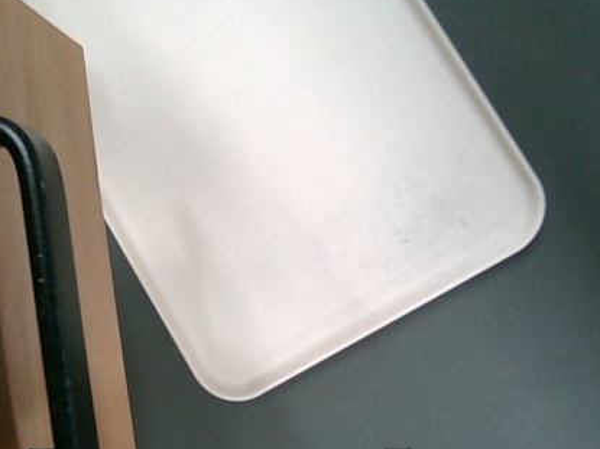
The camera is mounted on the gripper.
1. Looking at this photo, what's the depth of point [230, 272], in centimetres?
41.3
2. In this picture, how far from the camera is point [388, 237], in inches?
15.8
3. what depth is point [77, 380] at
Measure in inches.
5.5
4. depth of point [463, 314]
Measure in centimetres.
39.4
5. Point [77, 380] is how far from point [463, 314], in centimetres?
30.8
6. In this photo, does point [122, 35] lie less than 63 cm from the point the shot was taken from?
yep
